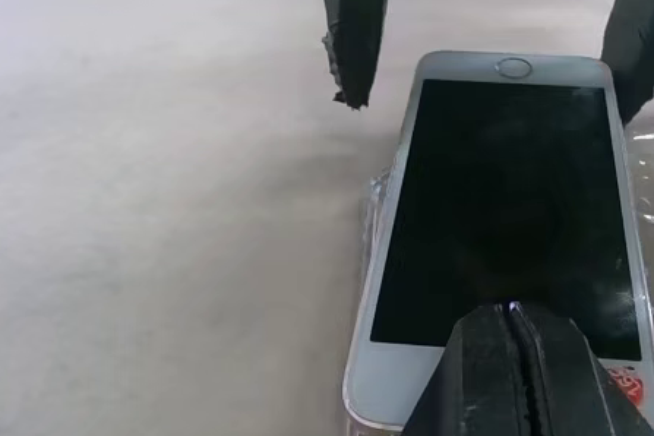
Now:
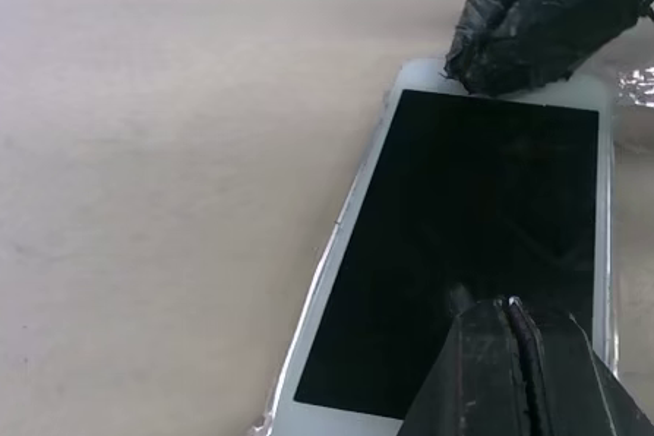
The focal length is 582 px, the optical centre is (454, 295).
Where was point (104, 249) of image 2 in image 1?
[94, 415]
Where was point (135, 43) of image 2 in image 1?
[90, 148]
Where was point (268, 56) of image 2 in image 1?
[240, 149]
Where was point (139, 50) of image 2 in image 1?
[96, 157]
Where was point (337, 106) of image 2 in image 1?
[326, 203]
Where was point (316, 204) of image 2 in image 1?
[325, 329]
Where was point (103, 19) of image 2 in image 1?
[50, 123]
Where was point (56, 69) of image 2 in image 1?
[5, 191]
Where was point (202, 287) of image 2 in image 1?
out of view
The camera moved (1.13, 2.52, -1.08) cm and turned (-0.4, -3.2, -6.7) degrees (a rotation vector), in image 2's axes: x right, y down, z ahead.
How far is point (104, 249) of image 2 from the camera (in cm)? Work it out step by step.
Match in image 1: (94, 415)
Lens distortion: small
Corrected for the turn = (94, 415) rotated by (0.4, 3.2, 6.7) degrees = (127, 367)
Parallax in y = 367 - 249 = 118 px
Pixels from centre = 367 - 295 = 72 px
Depth = (focal length * move down - pixels from centre * move ahead) / parallax = (582 * 2.52 - 72 * (-1.08)) / 118 = (1466.64 - (-77.76)) / 118 = 1544.4 / 118 = 13.1 cm
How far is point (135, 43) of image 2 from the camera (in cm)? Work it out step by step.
Match in image 1: (90, 148)
Lens distortion: small
Corrected for the turn = (90, 148) rotated by (0.4, 3.2, 6.7) degrees = (152, 110)
Parallax in y = 110 - 43 = 67 px
Pixels from centre = 110 - 295 = -185 px
Depth = (focal length * move down - pixels from centre * move ahead) / parallax = (582 * 2.52 - (-185) * (-1.08)) / 67 = (1466.64 - 199.8) / 67 = 1266.84 / 67 = 18.9 cm
